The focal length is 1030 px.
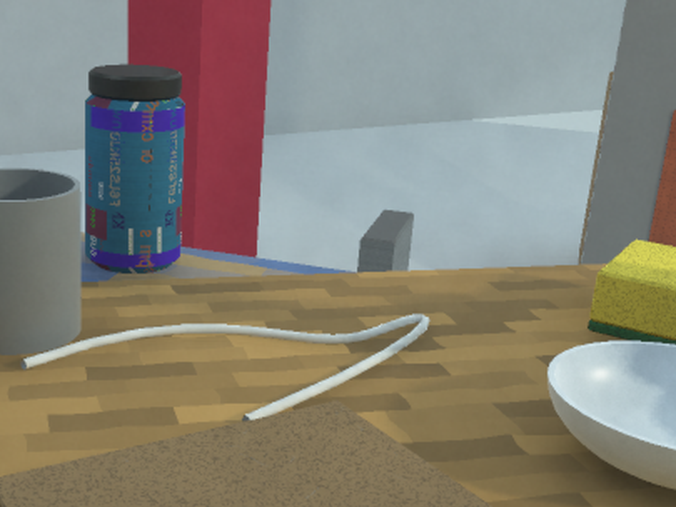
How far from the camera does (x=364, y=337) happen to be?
1.890ft

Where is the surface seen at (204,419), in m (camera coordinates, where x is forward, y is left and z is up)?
(0.469, 0.062, -0.077)

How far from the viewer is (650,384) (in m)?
0.517

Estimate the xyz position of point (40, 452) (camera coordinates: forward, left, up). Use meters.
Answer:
(0.425, 0.127, -0.085)

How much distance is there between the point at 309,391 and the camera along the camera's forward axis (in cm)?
49.8

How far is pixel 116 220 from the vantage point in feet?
2.099

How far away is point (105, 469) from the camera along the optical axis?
1.096ft

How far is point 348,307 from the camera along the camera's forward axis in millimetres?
627

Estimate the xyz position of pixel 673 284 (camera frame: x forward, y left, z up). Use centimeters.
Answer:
(59.8, -18.6, -1.8)

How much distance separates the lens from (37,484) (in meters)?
0.321

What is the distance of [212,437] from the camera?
1.190 feet

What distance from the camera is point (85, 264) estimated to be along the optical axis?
0.668 metres
